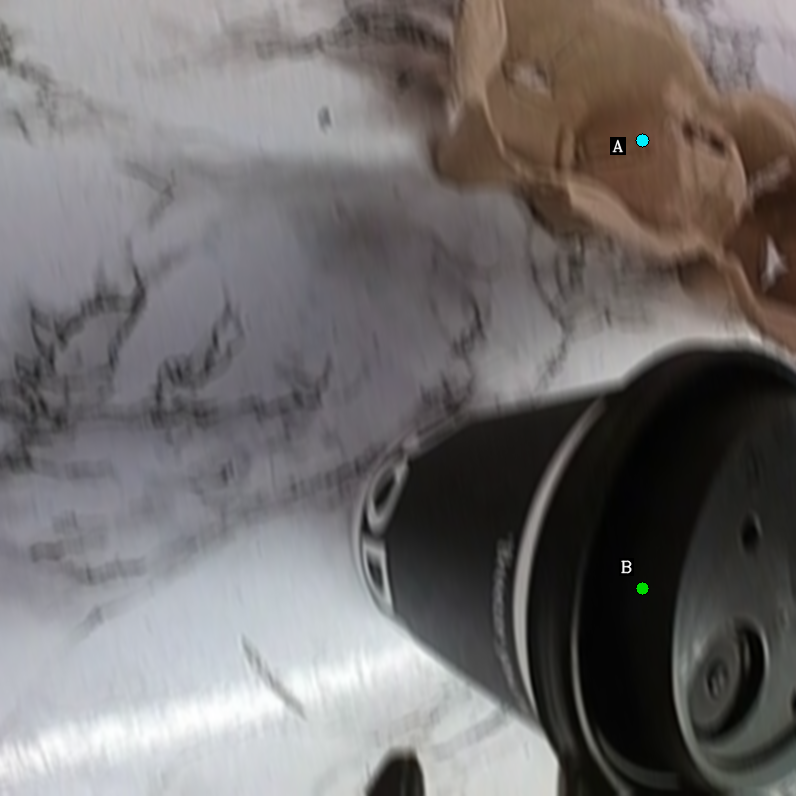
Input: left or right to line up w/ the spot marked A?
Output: For the spot marked A, it's right.
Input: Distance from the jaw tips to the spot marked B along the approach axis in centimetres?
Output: The spot marked B is 1.6 centimetres ahead.
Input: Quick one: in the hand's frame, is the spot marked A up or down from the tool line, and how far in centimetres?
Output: You need 7.5 centimetres up.
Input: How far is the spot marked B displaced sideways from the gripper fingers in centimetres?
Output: I'd say 2.1 centimetres right.
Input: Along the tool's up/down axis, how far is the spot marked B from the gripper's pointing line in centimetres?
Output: Looks like 2.3 centimetres up.
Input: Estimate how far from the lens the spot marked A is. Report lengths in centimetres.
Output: I'd estimate 22.6 centimetres.
